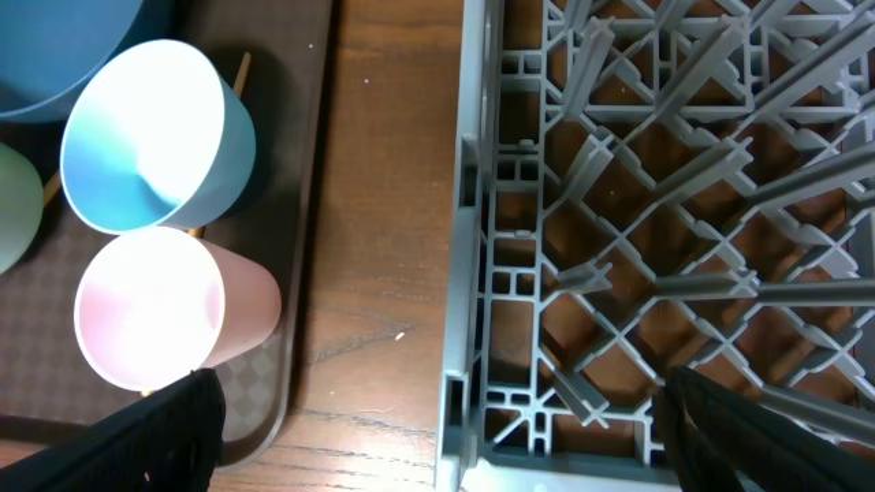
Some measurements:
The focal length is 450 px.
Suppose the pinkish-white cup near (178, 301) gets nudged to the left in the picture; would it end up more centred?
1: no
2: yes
1: no
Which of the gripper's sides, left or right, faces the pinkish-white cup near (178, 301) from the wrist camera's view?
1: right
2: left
2: left
